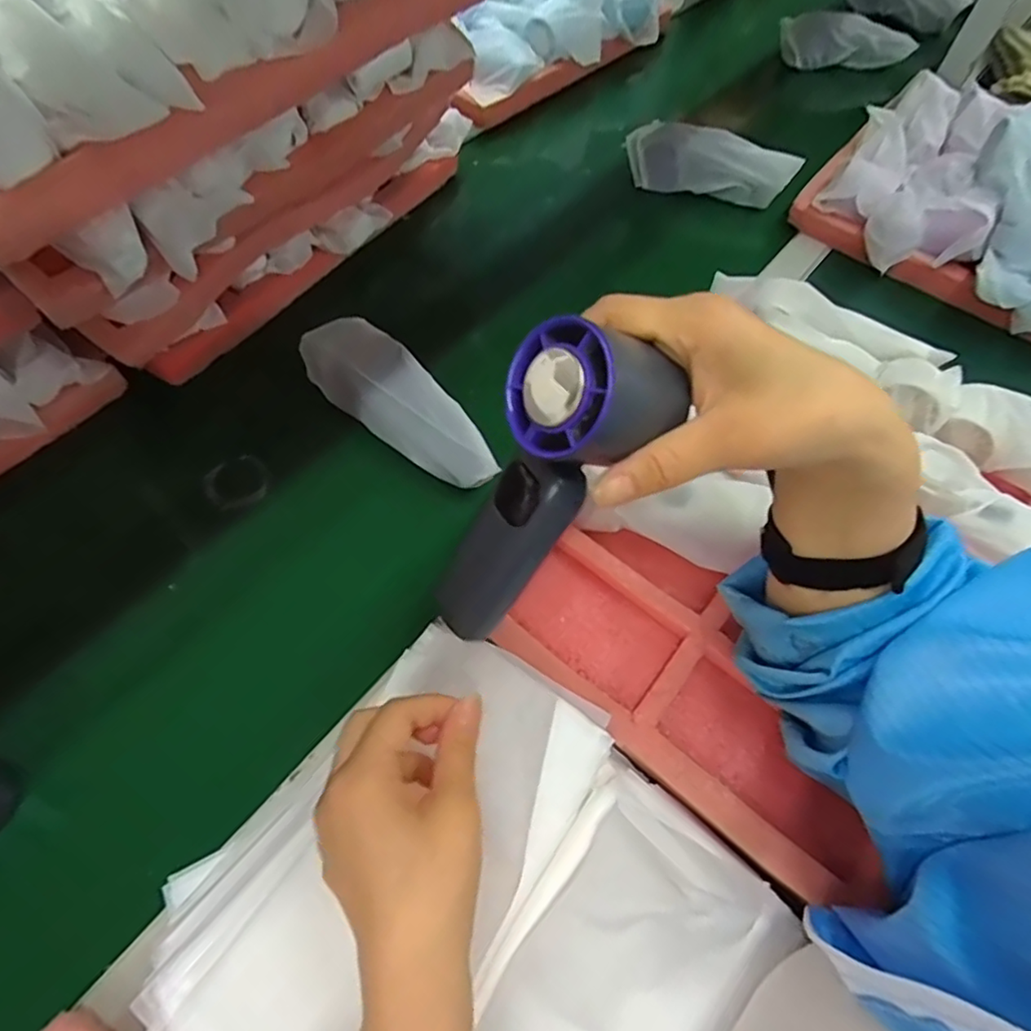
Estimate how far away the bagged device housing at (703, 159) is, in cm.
69.0
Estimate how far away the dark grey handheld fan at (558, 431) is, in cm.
26.5
